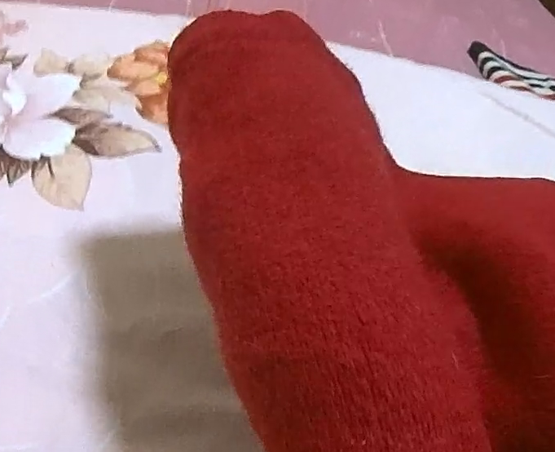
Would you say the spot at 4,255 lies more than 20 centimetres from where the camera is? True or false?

true

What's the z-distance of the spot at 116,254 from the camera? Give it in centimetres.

27.4 centimetres

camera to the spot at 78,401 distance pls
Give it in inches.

8.6 inches

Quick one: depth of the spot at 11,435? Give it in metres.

0.200 metres

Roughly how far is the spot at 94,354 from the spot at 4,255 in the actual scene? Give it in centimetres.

6.8 centimetres

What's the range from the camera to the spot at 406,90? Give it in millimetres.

447 millimetres

